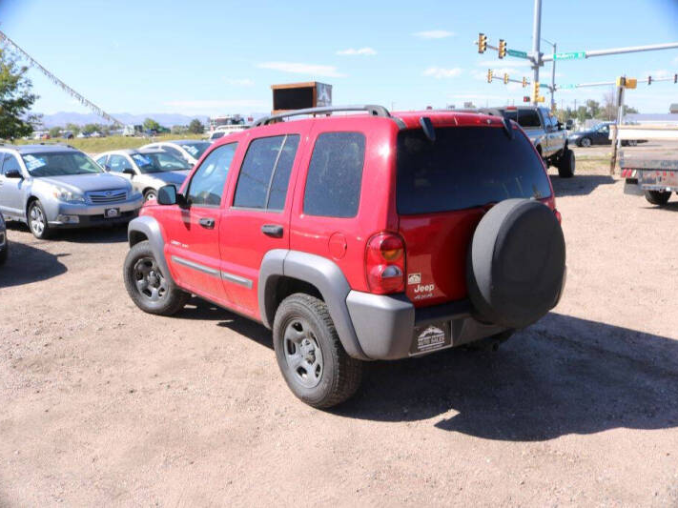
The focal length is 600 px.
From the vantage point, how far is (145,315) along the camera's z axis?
20.8ft

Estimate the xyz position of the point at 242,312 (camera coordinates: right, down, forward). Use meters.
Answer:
(-0.79, 0.47, 4.87)

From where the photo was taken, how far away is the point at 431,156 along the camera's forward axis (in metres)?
3.75

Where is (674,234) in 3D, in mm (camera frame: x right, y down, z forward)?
(5384, -306, 9574)

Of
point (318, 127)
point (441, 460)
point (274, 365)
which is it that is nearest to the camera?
point (441, 460)

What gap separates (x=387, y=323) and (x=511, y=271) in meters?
0.83

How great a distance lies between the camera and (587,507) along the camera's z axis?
3.00m

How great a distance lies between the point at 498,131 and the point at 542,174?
0.52m

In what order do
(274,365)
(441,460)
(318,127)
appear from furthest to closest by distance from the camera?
(274,365) > (318,127) > (441,460)

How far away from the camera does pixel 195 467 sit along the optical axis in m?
3.46

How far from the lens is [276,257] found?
417 cm

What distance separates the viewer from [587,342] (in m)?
5.22

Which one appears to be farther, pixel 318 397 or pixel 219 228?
pixel 219 228

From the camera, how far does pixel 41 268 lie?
872 centimetres

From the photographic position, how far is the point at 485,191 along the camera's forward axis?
3933 millimetres

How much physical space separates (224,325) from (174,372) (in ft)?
3.88

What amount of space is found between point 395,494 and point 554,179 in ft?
54.8

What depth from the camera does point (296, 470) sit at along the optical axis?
3.41 m

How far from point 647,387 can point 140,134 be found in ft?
236

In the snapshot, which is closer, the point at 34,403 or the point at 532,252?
the point at 532,252

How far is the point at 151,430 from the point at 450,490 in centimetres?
195

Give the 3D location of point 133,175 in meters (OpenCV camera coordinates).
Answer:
(-4.48, -1.71, 13.05)

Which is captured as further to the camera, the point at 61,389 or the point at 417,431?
the point at 61,389
